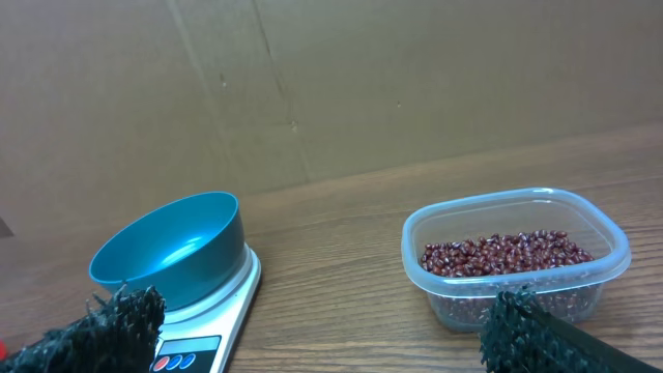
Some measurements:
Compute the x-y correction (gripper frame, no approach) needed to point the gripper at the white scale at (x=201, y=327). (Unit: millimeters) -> 131 millimeters left, then 204 millimeters down.
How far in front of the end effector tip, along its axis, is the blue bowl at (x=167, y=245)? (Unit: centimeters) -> About 29.7 centimeters.
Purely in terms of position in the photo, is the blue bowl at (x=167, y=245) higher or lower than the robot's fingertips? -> Higher.
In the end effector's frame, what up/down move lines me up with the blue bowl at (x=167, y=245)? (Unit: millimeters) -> 186 millimeters down.
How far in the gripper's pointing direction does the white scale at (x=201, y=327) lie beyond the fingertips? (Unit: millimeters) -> About 178 millimeters.
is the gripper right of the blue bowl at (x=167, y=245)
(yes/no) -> Yes.
